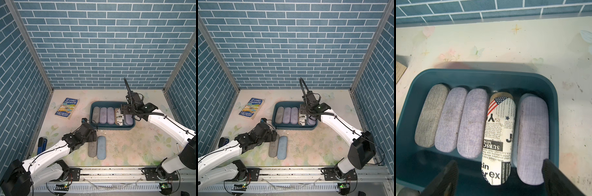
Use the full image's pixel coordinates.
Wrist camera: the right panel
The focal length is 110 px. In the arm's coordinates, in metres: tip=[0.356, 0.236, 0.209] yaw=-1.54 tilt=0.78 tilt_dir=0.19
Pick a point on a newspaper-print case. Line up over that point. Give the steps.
Newspaper-print case: pixel (499, 135)
Spot straight below the gripper: (506, 149)
Offset right in the image: about -0.015 m
Offset up in the image: about 0.024 m
Image right, in the arm's axes = (cos(yaw), sin(yaw)) = (cos(-1.54), sin(-1.54)) = (0.031, -1.000)
Image up, in the arm's axes = (-sin(yaw), cos(yaw)) = (1.000, 0.031)
Move = offset right * image right + offset up * image up = -0.015 * (0.031, -1.000) + 0.024 * (1.000, 0.031) = (0.024, 0.016) m
New position = tip + move = (0.356, 0.236) + (0.024, 0.016) = (0.380, 0.252) m
Length of the move = sqrt(0.024^2 + 0.016^2) = 0.029 m
Lined up before the move (within 0.02 m)? 0.029 >= 0.02, so no
